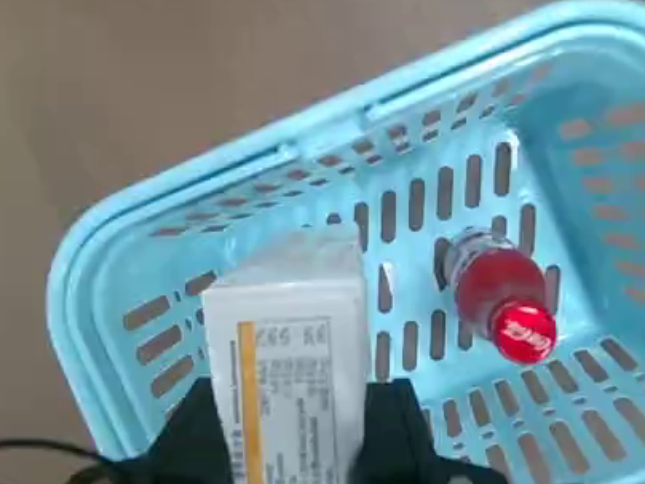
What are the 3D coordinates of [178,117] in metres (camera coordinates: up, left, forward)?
(0.093, 0.108, 0.461)

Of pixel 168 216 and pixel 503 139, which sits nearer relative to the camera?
pixel 168 216

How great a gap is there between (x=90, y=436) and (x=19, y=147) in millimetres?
234

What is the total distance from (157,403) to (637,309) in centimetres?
29.8

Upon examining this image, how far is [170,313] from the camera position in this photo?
1.216ft

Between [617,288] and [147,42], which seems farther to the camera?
[147,42]

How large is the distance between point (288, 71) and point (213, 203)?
0.173 metres

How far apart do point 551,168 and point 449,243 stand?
3.48 inches

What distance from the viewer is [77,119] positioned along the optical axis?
0.472m

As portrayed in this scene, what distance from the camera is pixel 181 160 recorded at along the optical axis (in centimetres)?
46.6

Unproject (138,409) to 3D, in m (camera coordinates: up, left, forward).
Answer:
(-0.083, 0.092, 0.314)

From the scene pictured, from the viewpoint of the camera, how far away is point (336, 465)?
12.3cm

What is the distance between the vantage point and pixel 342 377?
12.0 centimetres

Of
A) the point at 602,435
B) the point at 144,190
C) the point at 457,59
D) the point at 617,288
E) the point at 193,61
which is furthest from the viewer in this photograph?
the point at 193,61

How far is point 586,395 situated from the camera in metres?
0.366

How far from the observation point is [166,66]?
1.503 feet

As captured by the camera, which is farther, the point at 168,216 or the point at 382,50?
the point at 382,50

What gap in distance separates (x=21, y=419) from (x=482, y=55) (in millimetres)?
457

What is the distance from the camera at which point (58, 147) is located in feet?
1.565

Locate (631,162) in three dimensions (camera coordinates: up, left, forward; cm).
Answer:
(4.3, -16.5, 32.2)

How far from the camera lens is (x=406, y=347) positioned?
1.496ft

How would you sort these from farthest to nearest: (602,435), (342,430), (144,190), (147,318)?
1. (147,318)
2. (602,435)
3. (144,190)
4. (342,430)

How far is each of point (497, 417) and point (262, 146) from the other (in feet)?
0.767
